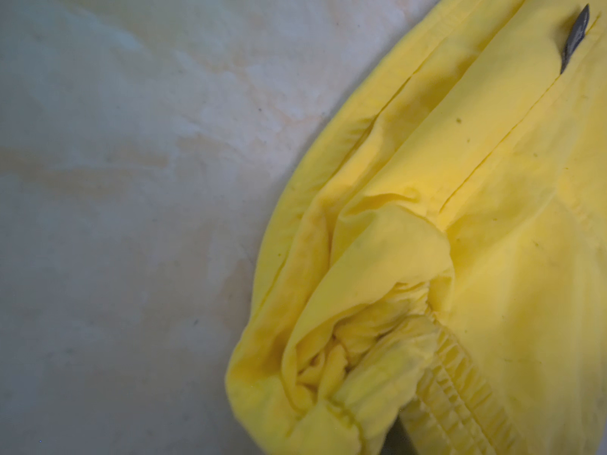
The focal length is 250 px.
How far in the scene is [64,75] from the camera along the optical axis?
0.079 meters

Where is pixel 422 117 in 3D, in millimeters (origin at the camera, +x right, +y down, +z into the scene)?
(52, -45, 106)

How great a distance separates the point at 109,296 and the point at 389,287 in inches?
3.32

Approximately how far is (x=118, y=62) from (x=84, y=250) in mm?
53

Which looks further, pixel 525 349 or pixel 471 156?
pixel 525 349

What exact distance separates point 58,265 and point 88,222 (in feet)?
0.042

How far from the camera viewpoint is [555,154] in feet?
0.425

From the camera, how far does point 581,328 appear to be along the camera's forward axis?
14.8 cm

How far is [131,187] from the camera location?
0.083 metres

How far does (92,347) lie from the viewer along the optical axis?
0.258ft

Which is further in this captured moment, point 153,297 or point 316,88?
point 316,88

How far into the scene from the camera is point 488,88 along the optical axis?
0.107 meters

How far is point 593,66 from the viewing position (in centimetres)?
14.0

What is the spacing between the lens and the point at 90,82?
80 millimetres

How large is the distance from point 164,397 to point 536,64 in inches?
8.27

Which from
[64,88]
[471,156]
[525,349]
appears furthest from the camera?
[525,349]

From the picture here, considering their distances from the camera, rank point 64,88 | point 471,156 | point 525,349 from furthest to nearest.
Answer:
1. point 525,349
2. point 471,156
3. point 64,88

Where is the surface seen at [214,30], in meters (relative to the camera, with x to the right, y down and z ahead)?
(-0.030, -0.064, 0.093)

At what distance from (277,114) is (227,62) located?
2.3cm

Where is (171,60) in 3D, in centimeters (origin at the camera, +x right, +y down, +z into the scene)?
(-4.2, -5.1, 8.8)

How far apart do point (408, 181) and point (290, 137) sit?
4.9cm

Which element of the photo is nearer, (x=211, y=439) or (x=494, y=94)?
(x=211, y=439)

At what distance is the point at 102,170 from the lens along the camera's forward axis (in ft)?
0.265
